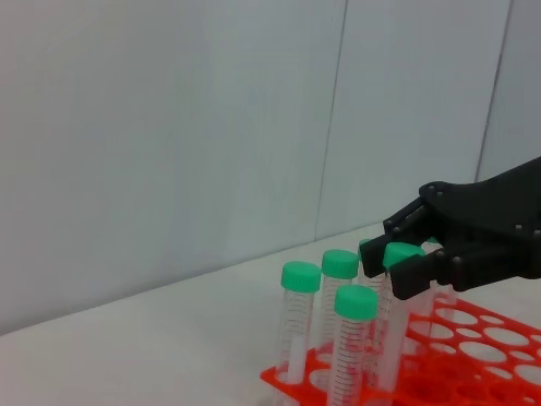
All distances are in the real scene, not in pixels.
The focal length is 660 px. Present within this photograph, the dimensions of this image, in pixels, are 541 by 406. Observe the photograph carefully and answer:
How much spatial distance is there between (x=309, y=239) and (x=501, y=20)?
0.43 meters

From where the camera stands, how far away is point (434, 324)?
47.3 centimetres

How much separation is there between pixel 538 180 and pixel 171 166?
297 millimetres

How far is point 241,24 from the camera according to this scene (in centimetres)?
57.4

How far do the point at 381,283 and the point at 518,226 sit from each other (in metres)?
0.08

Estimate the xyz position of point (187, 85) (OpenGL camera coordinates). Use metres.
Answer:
(-0.069, 0.098, -0.549)

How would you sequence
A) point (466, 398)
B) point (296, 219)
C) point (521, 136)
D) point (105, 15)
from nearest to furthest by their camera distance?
point (466, 398) → point (105, 15) → point (296, 219) → point (521, 136)

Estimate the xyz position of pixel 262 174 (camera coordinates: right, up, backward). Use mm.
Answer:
(-8, 28, -652)

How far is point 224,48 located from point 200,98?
0.05 meters

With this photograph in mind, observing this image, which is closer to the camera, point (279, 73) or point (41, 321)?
point (41, 321)

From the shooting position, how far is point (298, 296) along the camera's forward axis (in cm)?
34.4

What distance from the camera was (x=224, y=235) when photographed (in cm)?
63.6

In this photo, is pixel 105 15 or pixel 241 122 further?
pixel 241 122

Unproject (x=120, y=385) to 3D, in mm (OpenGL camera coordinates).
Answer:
(-98, -120, -434)

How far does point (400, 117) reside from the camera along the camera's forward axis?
80.5cm

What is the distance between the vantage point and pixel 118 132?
1.679 ft

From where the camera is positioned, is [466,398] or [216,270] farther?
[216,270]

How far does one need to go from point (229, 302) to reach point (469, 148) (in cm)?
52.1

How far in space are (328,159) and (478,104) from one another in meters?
0.32

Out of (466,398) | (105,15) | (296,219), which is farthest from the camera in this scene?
(296,219)

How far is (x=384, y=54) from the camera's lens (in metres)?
0.74

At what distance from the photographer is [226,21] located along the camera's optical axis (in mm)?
560

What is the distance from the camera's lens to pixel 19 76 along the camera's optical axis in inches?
17.33
